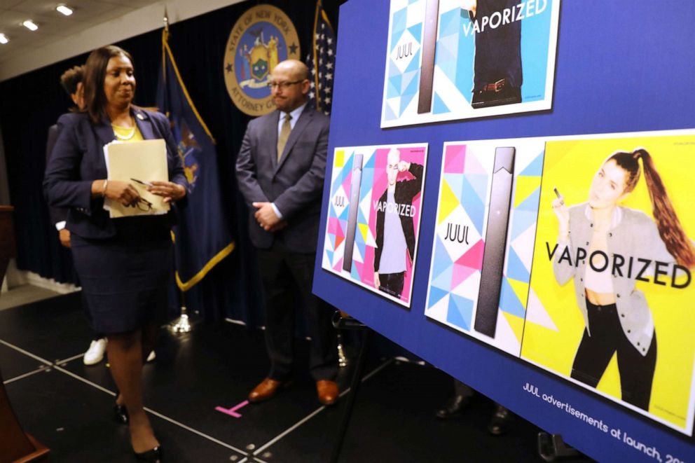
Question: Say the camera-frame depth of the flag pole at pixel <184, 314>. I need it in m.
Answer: 4.126 m.

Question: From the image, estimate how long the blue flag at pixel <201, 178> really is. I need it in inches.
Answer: 62.8 in.

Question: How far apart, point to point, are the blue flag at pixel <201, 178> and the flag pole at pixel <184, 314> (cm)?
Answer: 90.3 cm.

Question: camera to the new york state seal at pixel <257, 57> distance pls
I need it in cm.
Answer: 380.0 cm.

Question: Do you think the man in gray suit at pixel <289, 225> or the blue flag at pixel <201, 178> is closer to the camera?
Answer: The man in gray suit.

